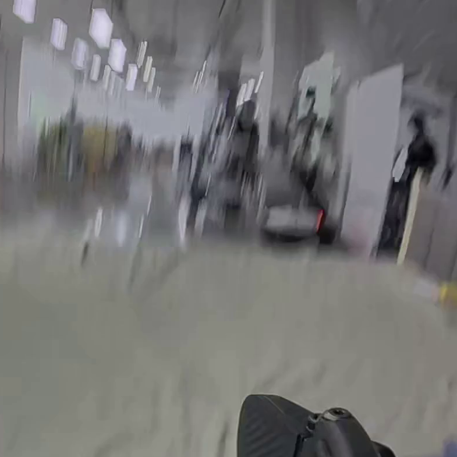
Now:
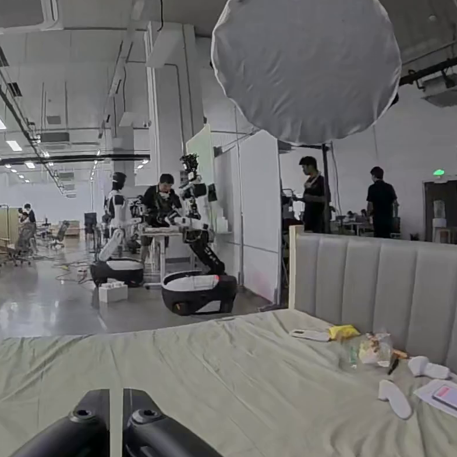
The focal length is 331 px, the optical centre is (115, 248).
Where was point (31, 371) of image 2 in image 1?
[155, 265]
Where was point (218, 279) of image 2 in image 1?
[320, 218]
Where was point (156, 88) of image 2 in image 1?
[272, 13]
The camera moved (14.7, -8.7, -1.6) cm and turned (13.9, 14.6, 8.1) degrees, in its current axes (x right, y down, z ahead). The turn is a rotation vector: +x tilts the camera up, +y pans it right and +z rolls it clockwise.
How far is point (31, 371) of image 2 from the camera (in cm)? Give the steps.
In image 1: (155, 265)
Lens distortion: too large to triangulate
Depth by eye ≈ 92.1 cm
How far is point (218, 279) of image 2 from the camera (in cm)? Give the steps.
In image 1: (320, 218)
Lens distortion: too large to triangulate
Depth by eye ≈ 299.4 cm
